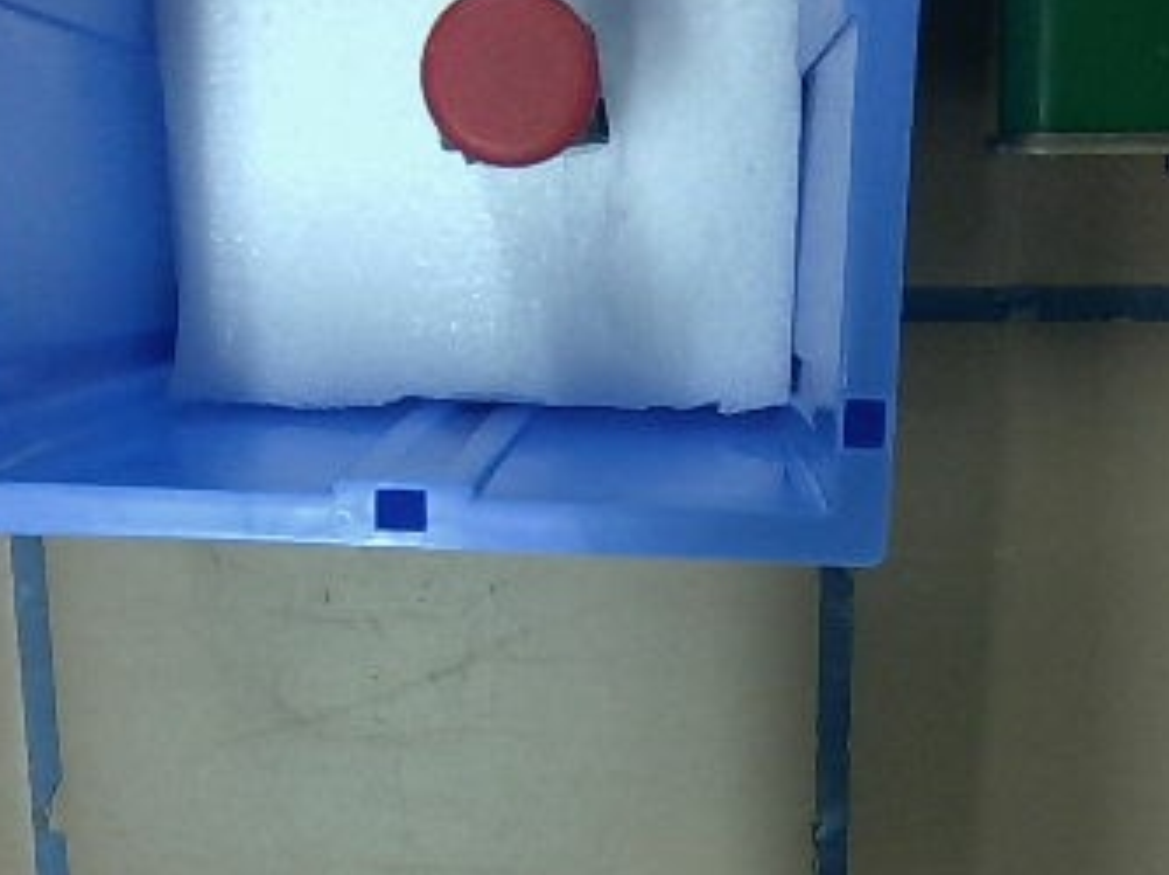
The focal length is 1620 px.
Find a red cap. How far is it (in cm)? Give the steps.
Location: (509, 64)
Edges: (421, 75), (596, 75)
Size in pixels = 596 - 421 = 175 px
Real size ≈ 3.7 cm
Distance = focal length · real size / size in pixels = 1620 · 3.7 / 175 = 34.3 cm
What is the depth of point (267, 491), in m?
0.337
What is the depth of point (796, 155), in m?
0.420
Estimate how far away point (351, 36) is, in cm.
41.6
